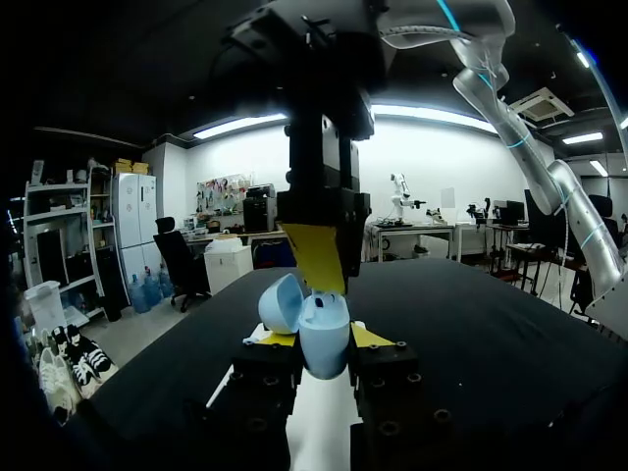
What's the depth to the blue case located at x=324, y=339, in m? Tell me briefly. The depth is 0.09 m.
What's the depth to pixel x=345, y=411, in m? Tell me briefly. The depth is 0.13 m.
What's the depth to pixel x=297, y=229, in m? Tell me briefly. The depth is 0.07 m.
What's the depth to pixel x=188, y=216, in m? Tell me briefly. The depth is 3.12 m.
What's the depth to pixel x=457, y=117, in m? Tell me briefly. The depth is 2.34 m.
